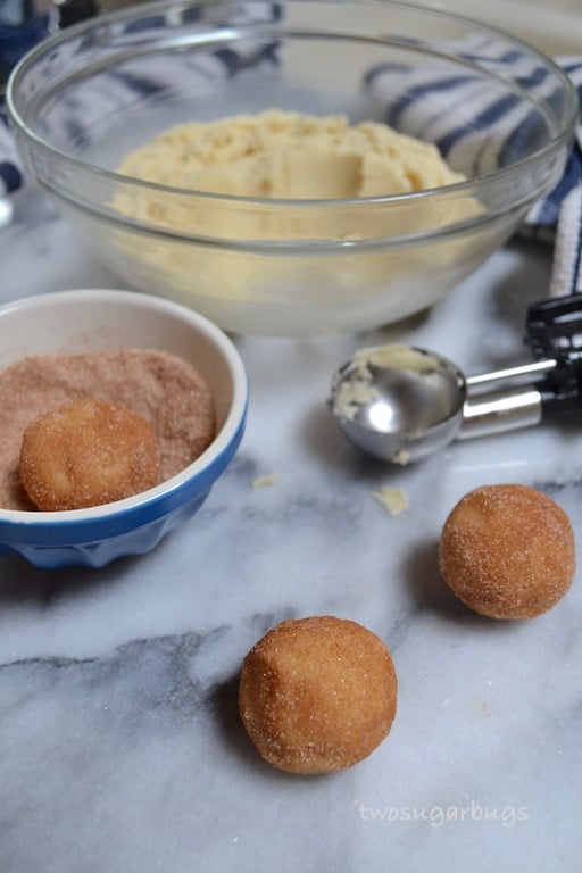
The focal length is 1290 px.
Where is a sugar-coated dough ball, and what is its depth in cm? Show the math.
Pixel: (317, 695)
Opposite edges: (257, 748), (380, 639)
Span in the image = √((380 − 257)² + (748 − 639)²) = 164 px
True span ≈ 4.5 cm
Depth = focal length × true span / span in the image = 1290 × 4.5 / 164 = 35.4 cm
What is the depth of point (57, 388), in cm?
42.4
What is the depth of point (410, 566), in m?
0.416
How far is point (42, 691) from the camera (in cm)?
37.8
